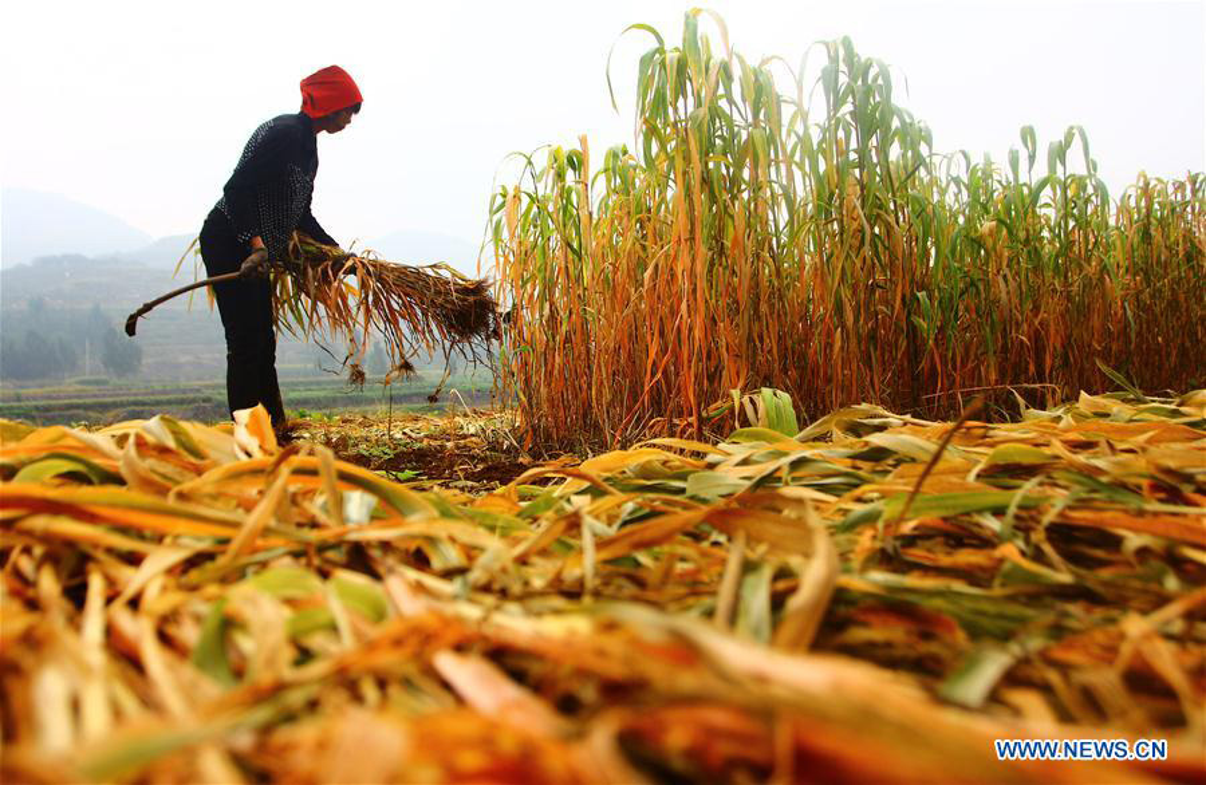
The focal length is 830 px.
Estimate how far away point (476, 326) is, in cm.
350.2
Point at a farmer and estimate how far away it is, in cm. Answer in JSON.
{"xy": [268, 229], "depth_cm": 331.0}
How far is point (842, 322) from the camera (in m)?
2.362
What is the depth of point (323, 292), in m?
3.386
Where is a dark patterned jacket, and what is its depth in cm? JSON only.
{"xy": [275, 185], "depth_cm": 330.4}
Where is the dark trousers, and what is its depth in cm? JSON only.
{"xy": [244, 320], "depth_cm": 331.2}
